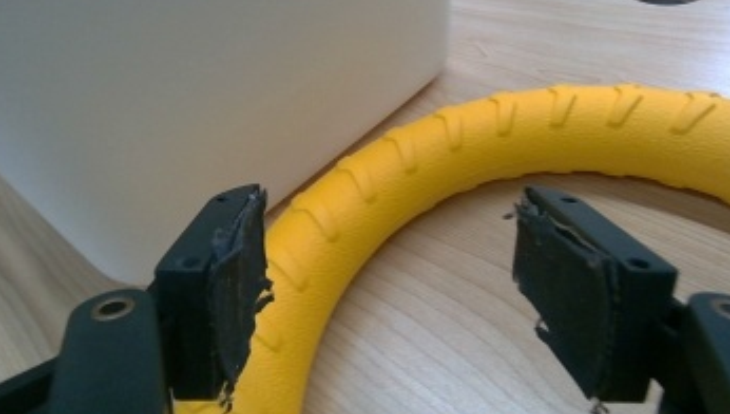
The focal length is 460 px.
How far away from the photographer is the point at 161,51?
155 millimetres

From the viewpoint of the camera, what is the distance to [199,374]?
73 mm

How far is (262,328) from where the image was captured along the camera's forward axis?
0.150 meters

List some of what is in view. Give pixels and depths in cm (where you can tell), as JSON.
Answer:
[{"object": "bin", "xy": [167, 77], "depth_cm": 16.1}, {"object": "yellow ring", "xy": [583, 117]}]

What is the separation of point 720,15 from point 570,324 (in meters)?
0.325

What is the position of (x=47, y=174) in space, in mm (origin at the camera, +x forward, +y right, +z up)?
(155, -110, 11)

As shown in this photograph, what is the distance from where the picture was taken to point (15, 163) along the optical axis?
0.150 m

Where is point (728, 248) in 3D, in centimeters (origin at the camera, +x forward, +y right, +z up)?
(18.8, 14.6, -1.6)

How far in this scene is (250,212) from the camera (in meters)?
0.090

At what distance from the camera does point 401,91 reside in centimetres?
26.9

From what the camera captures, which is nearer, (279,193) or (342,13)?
(342,13)

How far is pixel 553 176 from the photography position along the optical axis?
0.744ft

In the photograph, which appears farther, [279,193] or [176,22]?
[279,193]

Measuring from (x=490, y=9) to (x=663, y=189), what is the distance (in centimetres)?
20.5

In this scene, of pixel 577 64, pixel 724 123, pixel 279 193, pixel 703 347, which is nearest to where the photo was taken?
pixel 703 347

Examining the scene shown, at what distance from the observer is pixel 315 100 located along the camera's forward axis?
22.0 centimetres

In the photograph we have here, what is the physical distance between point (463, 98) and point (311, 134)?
107 mm

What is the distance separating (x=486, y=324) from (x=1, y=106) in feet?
0.595
